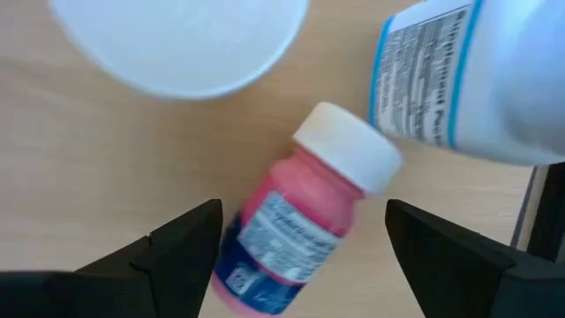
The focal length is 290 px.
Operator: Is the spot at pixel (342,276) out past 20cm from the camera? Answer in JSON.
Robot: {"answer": false}
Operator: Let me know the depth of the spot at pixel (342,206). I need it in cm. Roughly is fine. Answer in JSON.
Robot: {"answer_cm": 10}
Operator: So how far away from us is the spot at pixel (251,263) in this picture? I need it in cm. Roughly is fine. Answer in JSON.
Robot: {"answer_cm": 10}
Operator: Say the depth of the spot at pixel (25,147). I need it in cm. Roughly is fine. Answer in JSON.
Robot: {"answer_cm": 11}
